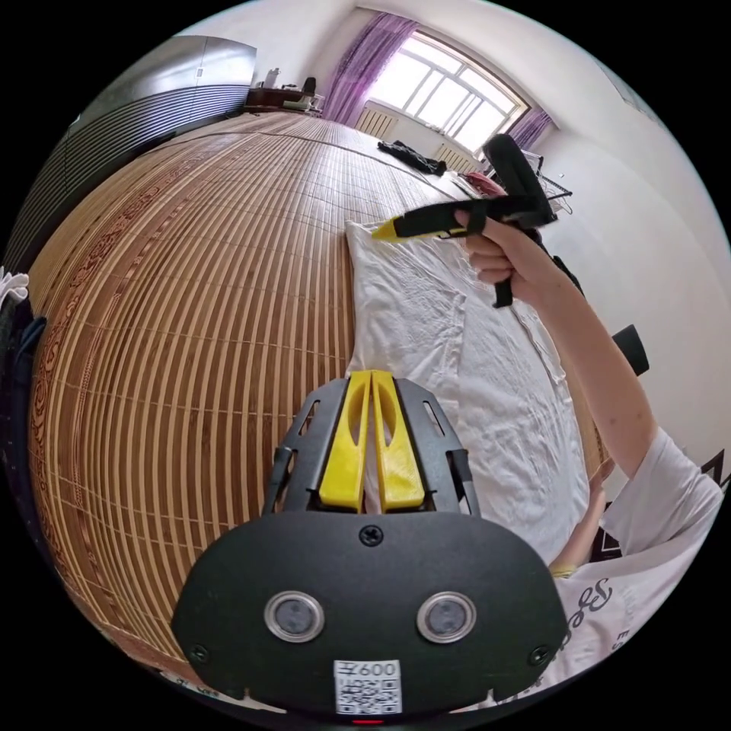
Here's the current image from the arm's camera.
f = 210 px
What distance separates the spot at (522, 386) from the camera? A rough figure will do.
Approx. 38 centimeters.
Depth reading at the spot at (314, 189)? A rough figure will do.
Approx. 35 centimeters.
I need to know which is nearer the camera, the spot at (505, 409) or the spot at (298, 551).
The spot at (298, 551).
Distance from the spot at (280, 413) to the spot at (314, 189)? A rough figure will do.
Approx. 46 centimeters.
